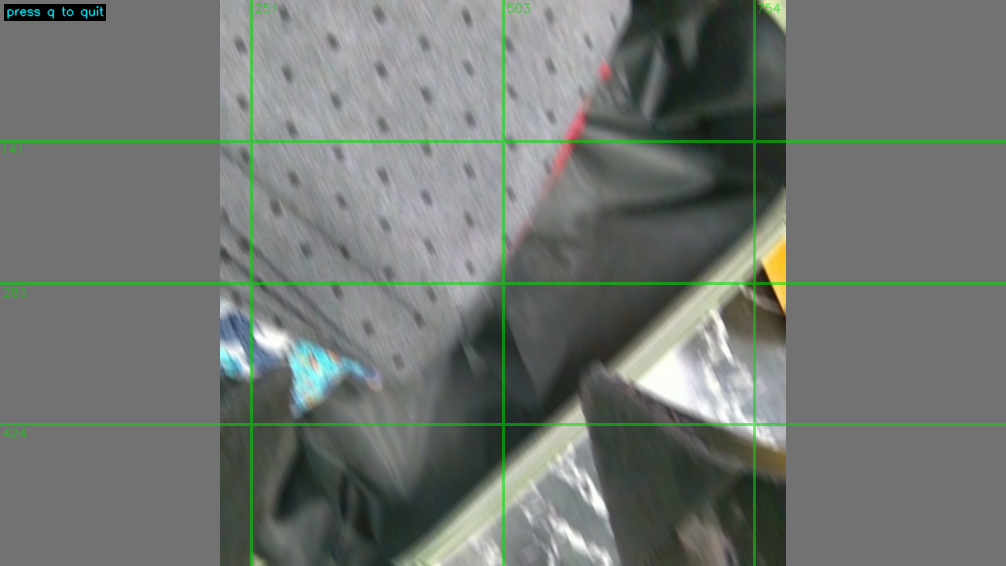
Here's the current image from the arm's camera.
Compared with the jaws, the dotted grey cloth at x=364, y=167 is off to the left.
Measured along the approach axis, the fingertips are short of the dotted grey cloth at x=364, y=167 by 107 mm.
